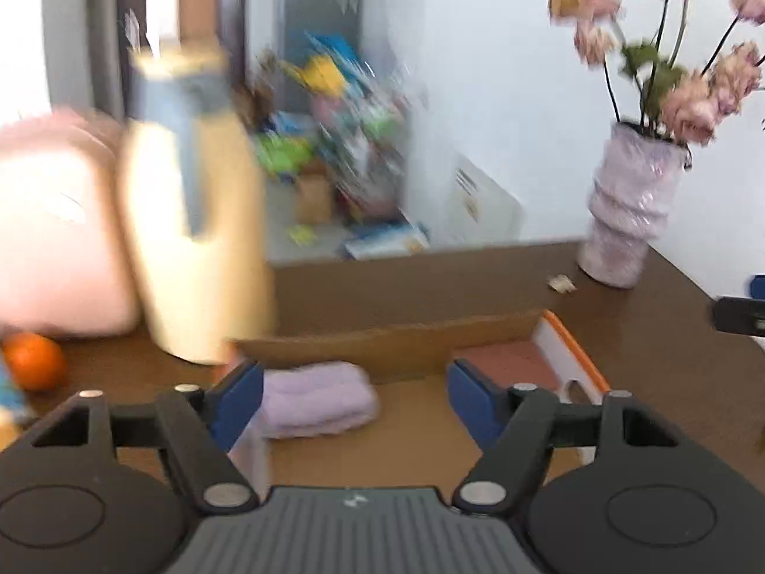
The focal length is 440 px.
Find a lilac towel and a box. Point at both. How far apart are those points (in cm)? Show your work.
Lilac towel: pixel (332, 397), depth ≈ 36.7 cm
Box: pixel (417, 442), depth ≈ 37.1 cm
Gap in the image plane ≈ 8.9 cm
Depth gap = 37.1 − 36.7 = 0.4 cm
Straight-line distance = √(gap in the image plane² + depth gap²) = √(8.9² + 0.4²) = 8.9 cm
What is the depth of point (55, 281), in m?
0.388
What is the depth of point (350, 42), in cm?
270.4
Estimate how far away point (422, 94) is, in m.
1.836
